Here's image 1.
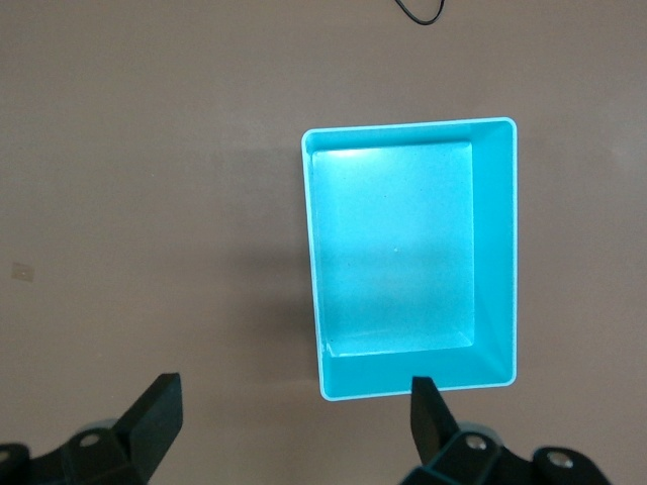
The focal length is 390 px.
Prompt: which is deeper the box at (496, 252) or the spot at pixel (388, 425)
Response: The spot at pixel (388, 425)

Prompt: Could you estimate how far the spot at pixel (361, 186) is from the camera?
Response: 0.537 metres

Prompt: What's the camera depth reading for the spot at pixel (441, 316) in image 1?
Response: 0.563 metres

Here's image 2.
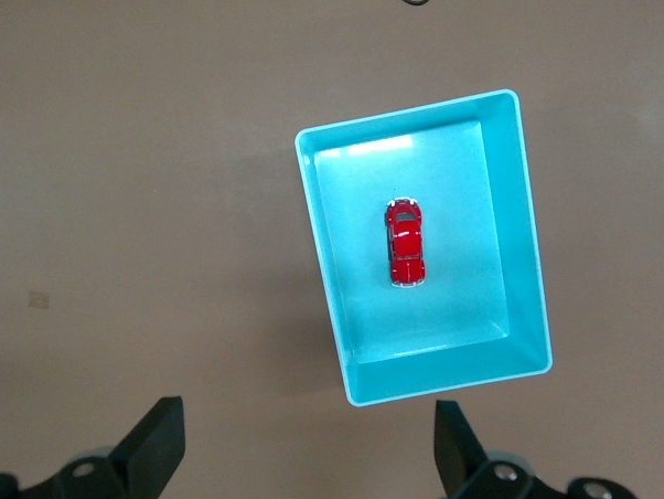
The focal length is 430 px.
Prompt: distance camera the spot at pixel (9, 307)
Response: 0.600 metres

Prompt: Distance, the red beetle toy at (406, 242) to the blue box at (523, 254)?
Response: 0.137 metres

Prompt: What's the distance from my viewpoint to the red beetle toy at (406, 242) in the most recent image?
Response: 0.528 metres

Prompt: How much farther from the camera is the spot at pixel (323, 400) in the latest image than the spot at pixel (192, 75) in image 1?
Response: 0.085 metres

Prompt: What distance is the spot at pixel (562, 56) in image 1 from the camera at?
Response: 0.523 metres

